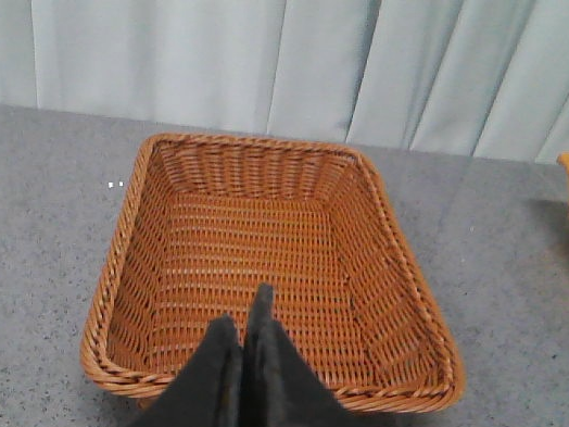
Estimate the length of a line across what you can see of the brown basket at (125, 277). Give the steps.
Real span ≈ 24.4 cm
Opposite edges: (105, 262), (425, 281)
Span in the image = sqrt((425 - 105)^2 + (281 - 262)^2) = 321 px
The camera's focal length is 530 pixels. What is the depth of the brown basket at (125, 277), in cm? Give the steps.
Depth = focal length * real span / span in the image = 530 * 24.4 / 321 = 40.3 cm
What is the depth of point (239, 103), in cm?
72.8
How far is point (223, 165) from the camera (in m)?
0.581
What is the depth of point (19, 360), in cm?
39.4
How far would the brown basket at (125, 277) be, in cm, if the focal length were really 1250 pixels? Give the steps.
Depth = focal length * real span / span in the image = 1250 * 24.4 / 321 = 95.0 cm
